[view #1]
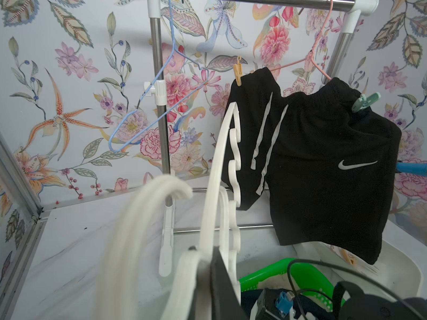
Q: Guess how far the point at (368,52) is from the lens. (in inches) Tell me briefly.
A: Roughly 27.9 inches.
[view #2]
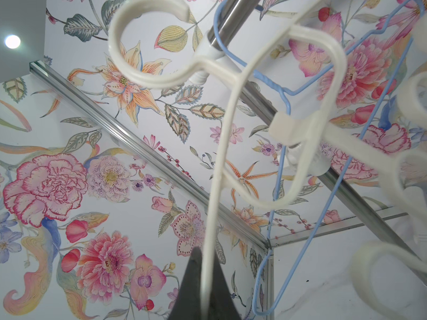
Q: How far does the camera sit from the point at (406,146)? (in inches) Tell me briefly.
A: About 16.0 inches from the camera.
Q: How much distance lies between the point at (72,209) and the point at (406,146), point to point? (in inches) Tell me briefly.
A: Around 29.8 inches, point to point.
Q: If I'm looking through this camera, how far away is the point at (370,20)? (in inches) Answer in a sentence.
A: I'd say 11.8 inches.
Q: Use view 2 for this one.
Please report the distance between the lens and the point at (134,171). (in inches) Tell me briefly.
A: 21.5 inches or so.
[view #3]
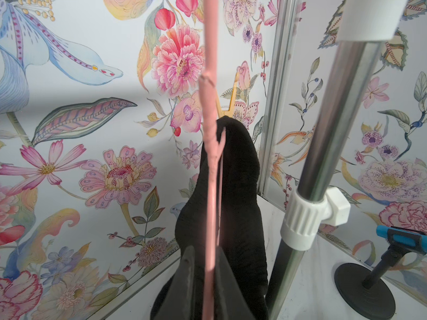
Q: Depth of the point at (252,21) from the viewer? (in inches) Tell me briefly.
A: Roughly 17.0 inches from the viewpoint.
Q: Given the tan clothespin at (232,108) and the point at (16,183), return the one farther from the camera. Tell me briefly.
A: The tan clothespin at (232,108).
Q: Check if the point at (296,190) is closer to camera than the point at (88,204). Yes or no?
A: Yes.
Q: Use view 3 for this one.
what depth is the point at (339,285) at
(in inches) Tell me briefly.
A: 18.4 inches from the camera.
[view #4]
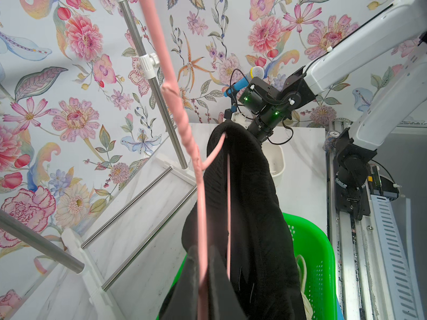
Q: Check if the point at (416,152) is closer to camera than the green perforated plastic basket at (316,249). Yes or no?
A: No.
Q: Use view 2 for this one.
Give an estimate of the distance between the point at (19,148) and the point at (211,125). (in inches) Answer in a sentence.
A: I'd say 17.9 inches.
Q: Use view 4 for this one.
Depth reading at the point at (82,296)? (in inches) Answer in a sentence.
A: It's about 17.7 inches away.
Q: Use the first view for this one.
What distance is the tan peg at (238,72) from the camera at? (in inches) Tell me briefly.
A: About 20.6 inches.
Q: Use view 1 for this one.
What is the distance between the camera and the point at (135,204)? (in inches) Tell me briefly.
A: Around 2.5 inches.
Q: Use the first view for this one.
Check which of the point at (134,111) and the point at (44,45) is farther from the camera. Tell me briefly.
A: Probably the point at (134,111).
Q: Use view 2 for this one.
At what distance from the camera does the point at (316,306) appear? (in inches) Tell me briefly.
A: Roughly 18.6 inches from the viewpoint.
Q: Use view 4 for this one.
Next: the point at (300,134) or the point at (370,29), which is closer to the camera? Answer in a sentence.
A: The point at (370,29) is closest.
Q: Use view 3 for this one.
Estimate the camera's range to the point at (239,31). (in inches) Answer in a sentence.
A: That's 16.5 inches.
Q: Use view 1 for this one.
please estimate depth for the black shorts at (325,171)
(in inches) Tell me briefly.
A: About 16.8 inches.
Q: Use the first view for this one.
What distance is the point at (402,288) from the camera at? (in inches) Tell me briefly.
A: Depth: 18.5 inches.
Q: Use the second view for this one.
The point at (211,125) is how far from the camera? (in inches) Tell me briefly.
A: Maybe 19.1 inches.
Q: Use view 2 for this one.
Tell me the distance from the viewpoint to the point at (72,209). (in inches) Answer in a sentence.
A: The camera is 16.1 inches from the point at (72,209).
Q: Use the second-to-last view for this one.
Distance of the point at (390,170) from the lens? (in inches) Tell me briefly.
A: Somewhere near 17.8 inches.
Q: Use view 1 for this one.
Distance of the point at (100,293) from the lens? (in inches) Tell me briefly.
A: 2.2 inches.
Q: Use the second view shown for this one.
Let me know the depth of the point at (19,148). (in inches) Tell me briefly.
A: Around 15.4 inches.
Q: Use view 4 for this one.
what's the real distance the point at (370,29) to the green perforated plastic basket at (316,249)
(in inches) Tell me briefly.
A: Straight line: 15.1 inches.
